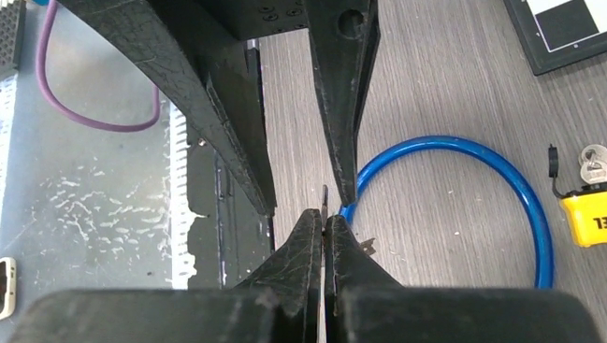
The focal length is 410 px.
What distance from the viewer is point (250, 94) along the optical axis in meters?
0.174

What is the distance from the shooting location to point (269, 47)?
0.464 m

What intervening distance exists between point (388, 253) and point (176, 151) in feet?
0.926

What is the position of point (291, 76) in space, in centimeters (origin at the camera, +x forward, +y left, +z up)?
(43.9, 1.2, 10.3)

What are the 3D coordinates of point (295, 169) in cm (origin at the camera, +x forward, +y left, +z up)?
(41.0, 0.8, 0.2)

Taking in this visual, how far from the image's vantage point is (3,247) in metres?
0.609

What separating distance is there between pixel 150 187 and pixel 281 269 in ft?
1.452

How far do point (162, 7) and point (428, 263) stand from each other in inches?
11.16

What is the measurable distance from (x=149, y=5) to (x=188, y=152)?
1.259 feet

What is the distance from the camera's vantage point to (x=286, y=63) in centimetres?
44.7

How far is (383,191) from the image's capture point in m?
0.360

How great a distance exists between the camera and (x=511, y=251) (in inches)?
11.79

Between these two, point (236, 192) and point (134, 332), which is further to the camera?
point (236, 192)

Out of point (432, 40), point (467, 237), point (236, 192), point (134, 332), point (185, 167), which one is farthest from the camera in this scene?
point (185, 167)

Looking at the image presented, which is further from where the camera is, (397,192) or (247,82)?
(397,192)

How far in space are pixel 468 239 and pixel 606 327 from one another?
0.355 feet

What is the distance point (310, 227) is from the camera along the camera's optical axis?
125mm

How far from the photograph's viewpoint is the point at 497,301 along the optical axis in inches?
1.27

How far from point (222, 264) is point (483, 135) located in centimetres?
28.2

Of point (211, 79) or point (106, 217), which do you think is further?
point (106, 217)

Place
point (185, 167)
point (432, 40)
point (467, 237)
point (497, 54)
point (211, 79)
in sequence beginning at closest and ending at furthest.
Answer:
point (211, 79)
point (467, 237)
point (497, 54)
point (432, 40)
point (185, 167)

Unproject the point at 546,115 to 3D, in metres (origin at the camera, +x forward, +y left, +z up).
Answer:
(0.309, -0.195, 0.045)

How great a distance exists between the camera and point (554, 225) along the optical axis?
290 mm
